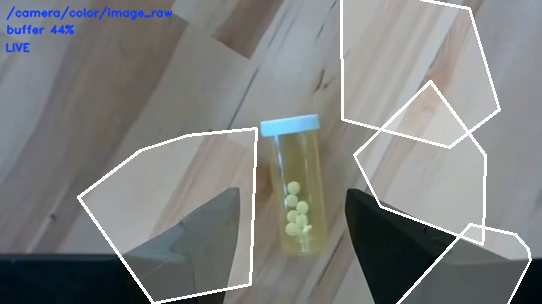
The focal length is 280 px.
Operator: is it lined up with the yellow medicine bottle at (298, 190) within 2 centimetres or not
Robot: yes
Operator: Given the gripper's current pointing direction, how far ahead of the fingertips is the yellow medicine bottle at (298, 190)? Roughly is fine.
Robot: Around 3 centimetres forward.
